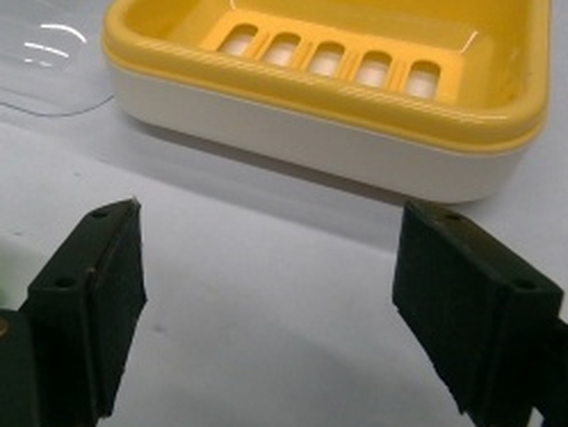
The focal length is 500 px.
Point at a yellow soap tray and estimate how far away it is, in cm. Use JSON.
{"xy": [347, 58], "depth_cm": 18.3}
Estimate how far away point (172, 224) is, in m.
0.15
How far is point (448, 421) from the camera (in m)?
0.11
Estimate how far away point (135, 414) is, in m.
0.11
